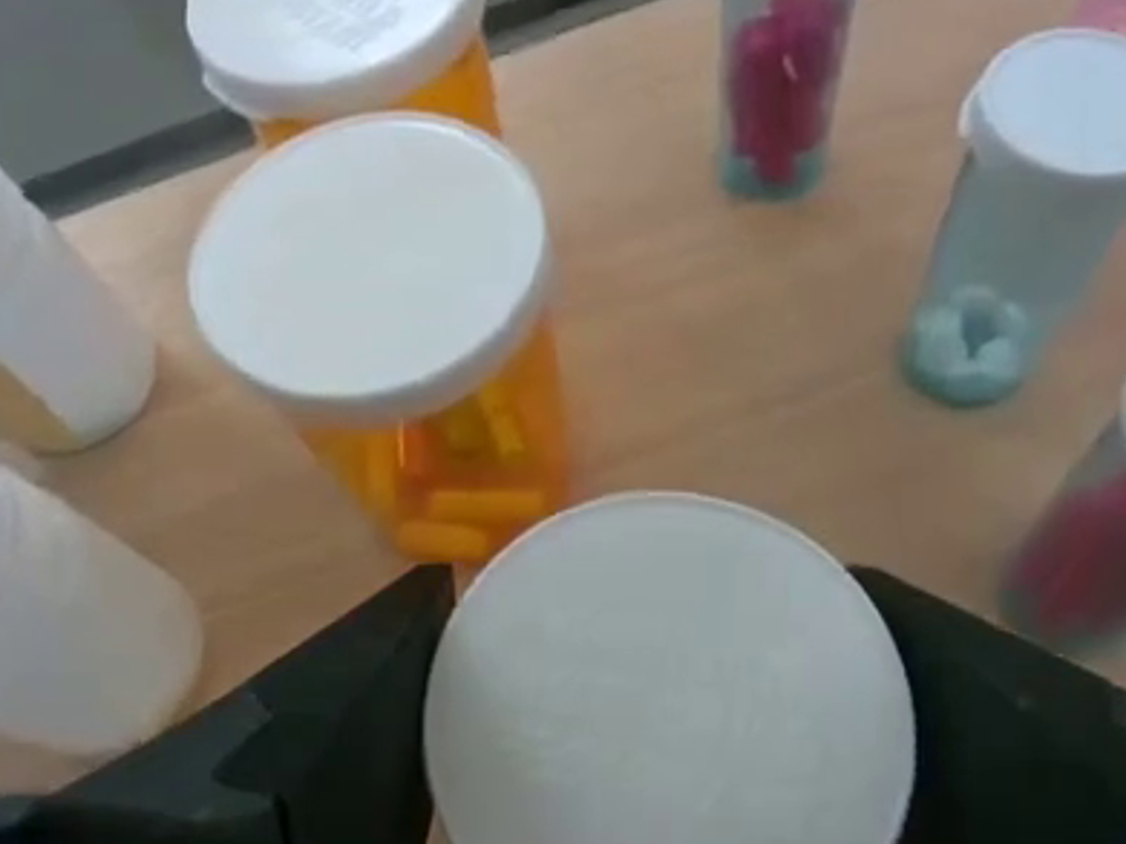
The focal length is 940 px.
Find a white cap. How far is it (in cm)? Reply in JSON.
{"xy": [666, 718], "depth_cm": 8.4}
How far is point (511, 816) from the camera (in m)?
0.082
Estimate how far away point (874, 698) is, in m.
0.084
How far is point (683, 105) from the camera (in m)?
0.208
